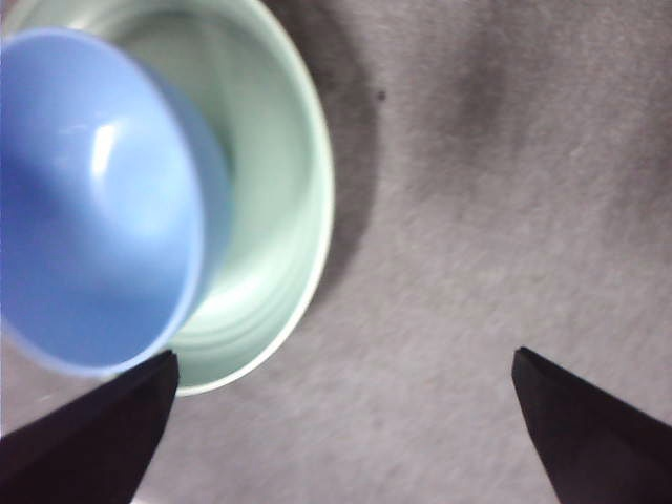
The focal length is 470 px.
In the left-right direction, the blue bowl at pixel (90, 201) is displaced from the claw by 5.1 in to the left.
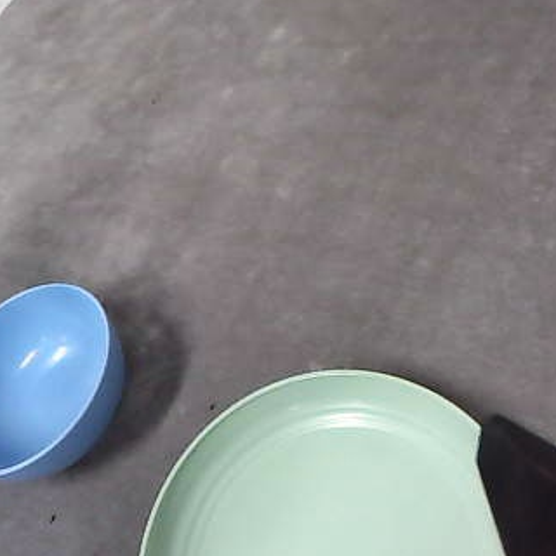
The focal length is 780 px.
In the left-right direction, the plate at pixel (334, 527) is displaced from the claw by 2.9 in to the right.
